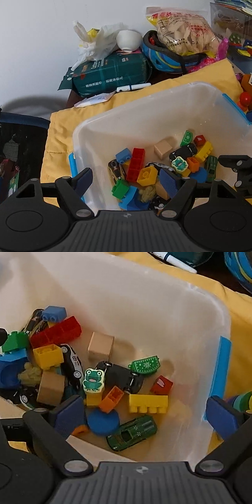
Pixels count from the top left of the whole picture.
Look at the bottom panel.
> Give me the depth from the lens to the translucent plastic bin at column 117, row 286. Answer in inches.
approx. 9.3 inches
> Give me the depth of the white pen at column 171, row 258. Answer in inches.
approx. 17.3 inches
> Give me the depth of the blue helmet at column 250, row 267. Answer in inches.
approx. 14.4 inches
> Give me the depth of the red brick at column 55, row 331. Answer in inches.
approx. 11.4 inches
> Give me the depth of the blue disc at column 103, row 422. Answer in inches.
approx. 9.7 inches
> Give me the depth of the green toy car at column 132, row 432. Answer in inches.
approx. 9.8 inches
